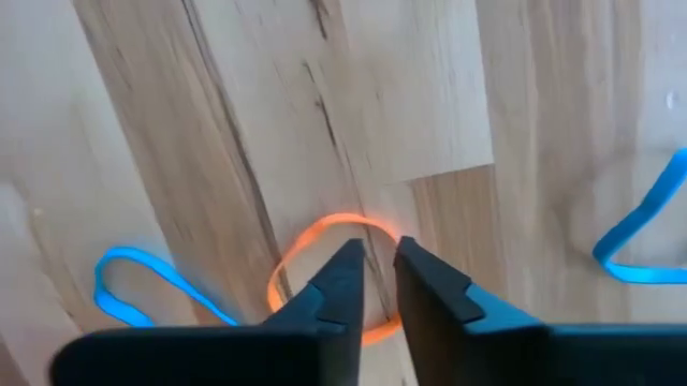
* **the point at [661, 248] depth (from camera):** 0.14 m
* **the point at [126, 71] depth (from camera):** 0.12 m
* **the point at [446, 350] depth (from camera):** 0.06 m
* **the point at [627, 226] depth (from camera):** 0.12 m
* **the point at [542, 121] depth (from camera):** 0.12 m
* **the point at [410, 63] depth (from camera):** 0.12 m
